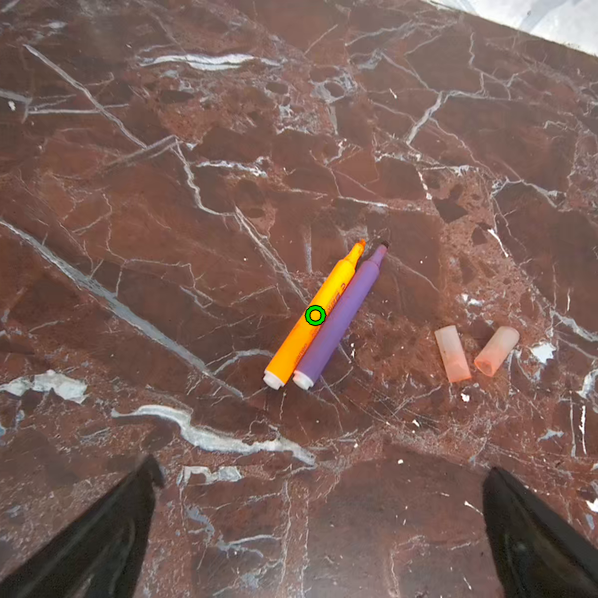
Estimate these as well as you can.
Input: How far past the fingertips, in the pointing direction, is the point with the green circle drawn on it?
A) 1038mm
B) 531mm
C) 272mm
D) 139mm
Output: D
